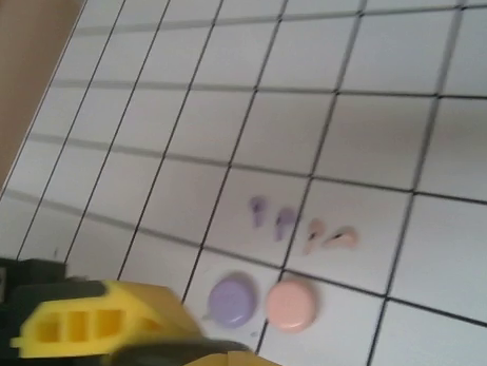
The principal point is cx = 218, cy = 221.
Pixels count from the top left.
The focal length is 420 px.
- Express the location of the lilac earbuds relative to the camera as a 3D vector in centimetres, with the axes being x right, y down, z forward.
= (4.3, -1.3, 44.9)
